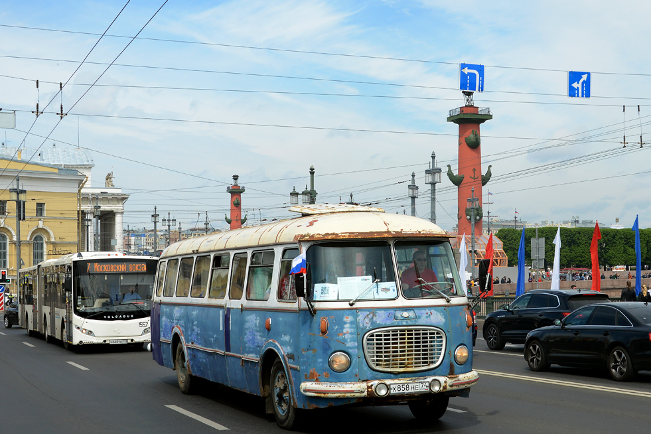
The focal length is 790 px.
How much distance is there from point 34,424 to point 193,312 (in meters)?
3.07

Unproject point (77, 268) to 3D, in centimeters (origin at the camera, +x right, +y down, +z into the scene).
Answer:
(-696, 145, 2224)

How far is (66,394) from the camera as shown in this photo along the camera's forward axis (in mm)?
13060

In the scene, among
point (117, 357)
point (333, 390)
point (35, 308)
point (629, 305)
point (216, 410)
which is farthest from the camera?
point (35, 308)

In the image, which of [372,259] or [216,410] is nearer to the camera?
[372,259]

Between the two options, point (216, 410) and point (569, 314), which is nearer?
point (216, 410)

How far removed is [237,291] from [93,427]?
250 cm

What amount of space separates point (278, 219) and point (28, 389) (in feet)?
20.8

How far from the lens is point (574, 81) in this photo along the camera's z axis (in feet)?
80.5

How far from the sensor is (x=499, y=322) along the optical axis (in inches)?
836

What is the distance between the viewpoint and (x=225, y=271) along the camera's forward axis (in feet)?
37.1

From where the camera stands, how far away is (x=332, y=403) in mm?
8436

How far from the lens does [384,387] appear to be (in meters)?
8.37

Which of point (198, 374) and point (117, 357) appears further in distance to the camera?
point (117, 357)

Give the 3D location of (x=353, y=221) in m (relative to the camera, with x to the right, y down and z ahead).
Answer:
(0.32, 0.06, 9.08)

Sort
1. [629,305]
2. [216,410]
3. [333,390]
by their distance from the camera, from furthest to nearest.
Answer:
[629,305]
[216,410]
[333,390]

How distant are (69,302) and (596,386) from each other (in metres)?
15.1

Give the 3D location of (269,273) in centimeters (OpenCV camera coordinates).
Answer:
(-70, 70, 981)

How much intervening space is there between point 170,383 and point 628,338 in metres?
8.26

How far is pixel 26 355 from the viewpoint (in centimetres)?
2159

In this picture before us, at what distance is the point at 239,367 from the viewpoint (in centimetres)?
1049

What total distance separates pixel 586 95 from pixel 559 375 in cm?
1233

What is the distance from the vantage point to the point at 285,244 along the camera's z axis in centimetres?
939
